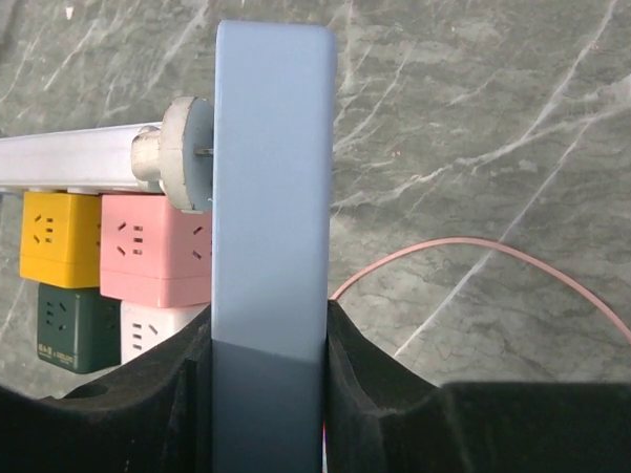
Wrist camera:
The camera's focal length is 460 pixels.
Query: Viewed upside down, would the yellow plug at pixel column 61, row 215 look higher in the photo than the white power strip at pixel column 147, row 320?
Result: no
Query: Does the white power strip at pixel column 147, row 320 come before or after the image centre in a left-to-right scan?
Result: before
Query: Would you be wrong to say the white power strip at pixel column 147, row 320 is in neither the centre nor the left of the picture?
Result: yes
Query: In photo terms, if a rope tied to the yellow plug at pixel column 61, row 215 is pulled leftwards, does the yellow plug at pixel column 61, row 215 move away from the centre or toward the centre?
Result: away from the centre
